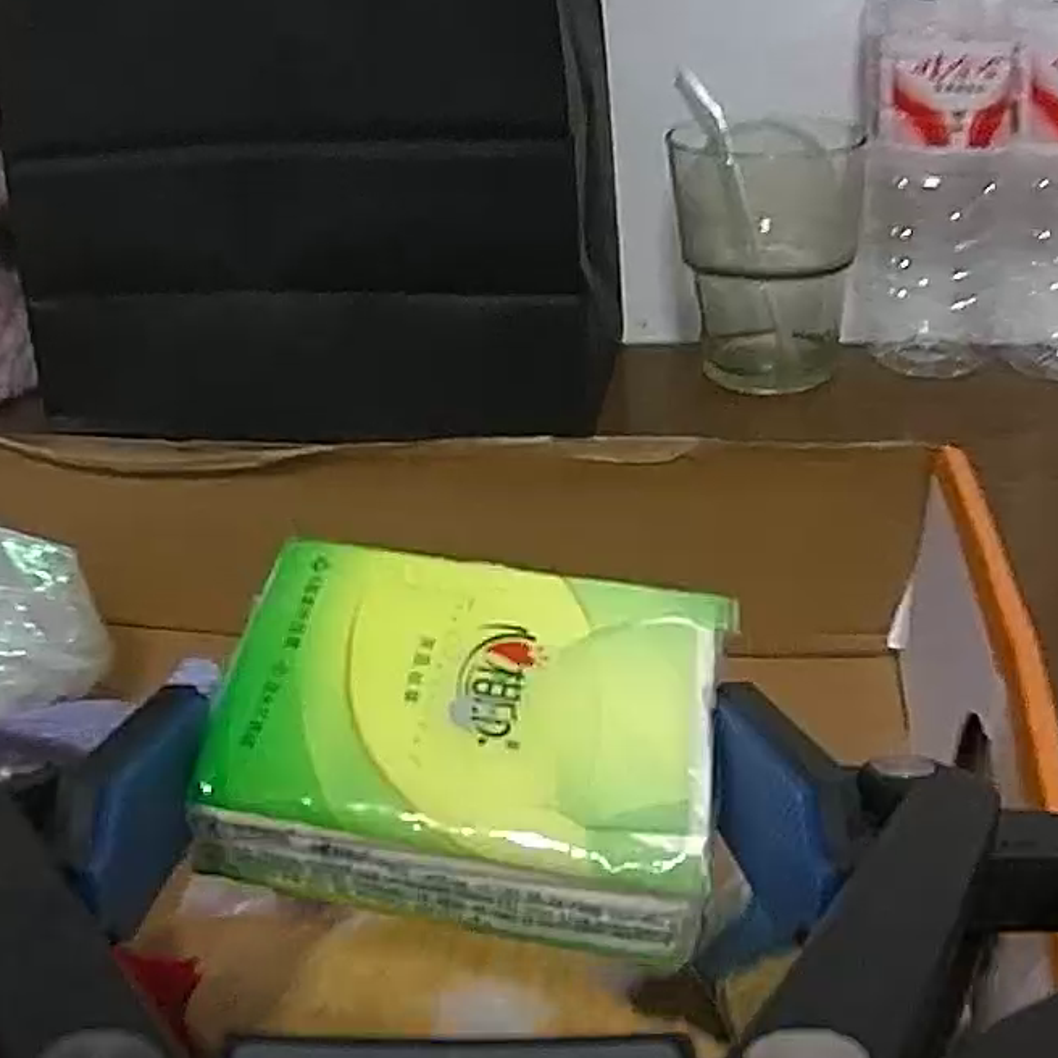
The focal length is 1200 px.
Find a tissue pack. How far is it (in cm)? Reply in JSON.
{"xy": [466, 741], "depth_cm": 12.9}
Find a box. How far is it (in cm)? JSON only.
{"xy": [991, 555], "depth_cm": 25.6}
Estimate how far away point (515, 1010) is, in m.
0.181
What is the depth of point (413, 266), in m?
0.470
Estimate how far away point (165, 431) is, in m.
0.529
